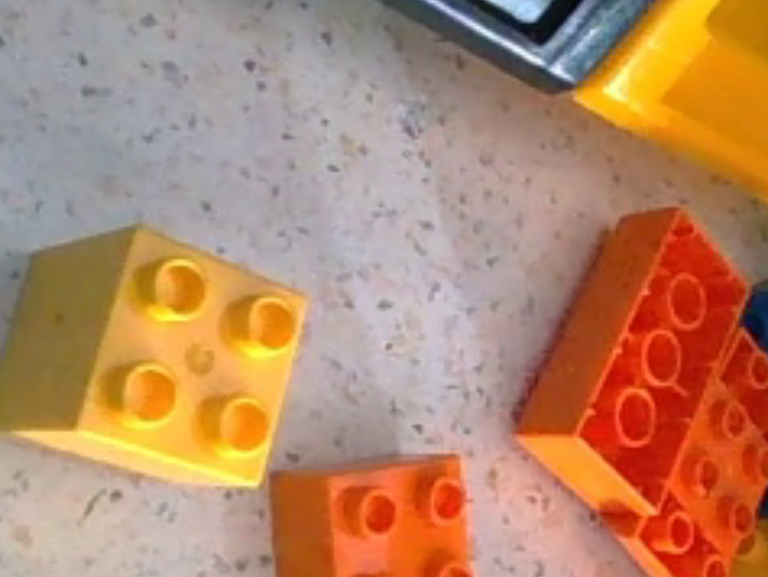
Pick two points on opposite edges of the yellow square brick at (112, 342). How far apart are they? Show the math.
Physical span ~ 4.7 cm
Edge pixels: (13, 314), (288, 392)
Span in the image = sqrt((288 - 13)**2 + (392 - 314)**2) = 286 px
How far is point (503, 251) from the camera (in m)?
0.284
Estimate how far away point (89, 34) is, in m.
0.222
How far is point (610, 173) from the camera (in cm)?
31.0
